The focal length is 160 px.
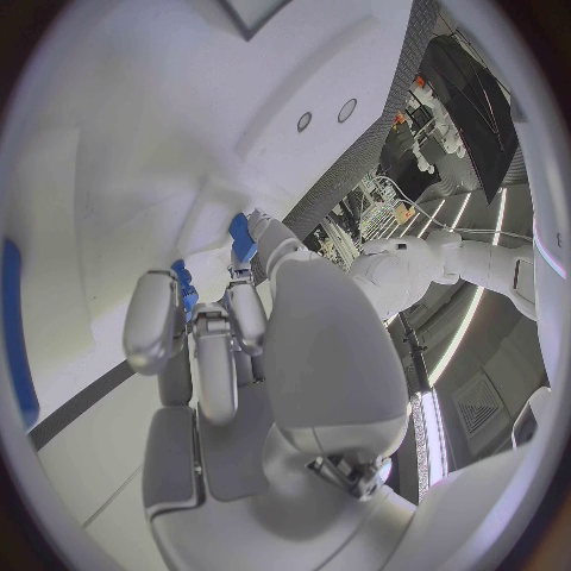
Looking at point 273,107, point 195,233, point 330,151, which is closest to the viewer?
point 273,107

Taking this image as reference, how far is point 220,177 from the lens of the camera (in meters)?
0.087

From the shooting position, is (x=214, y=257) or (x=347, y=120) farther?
(x=214, y=257)

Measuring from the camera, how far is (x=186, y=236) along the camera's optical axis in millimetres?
103

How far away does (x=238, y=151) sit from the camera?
3.14 inches

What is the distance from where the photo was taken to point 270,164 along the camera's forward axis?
108 millimetres

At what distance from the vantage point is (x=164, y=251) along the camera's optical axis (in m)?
0.096

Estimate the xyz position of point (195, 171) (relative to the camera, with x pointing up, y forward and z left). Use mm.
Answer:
(48, 70, 44)

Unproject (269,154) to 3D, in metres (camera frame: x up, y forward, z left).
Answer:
(0.072, 0.097, 0.007)

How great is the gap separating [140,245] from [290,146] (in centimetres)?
11.5

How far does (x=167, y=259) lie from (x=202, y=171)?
0.206ft

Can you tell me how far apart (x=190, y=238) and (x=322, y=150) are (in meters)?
0.141

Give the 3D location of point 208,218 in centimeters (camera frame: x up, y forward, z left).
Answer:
(3.9, 10.7, 5.2)

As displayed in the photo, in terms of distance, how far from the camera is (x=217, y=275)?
0.217 meters

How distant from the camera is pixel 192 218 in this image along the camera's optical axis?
0.095 m

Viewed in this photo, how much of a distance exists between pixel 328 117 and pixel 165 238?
0.455 ft

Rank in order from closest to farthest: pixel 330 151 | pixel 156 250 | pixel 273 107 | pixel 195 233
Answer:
pixel 273 107
pixel 156 250
pixel 195 233
pixel 330 151

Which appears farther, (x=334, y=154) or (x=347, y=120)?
(x=334, y=154)

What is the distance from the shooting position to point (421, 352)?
19.92 inches

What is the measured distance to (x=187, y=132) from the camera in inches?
1.98

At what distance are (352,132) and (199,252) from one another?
0.198 m

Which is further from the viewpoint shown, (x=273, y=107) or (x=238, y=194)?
(x=238, y=194)

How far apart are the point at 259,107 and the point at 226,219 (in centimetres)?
7.6
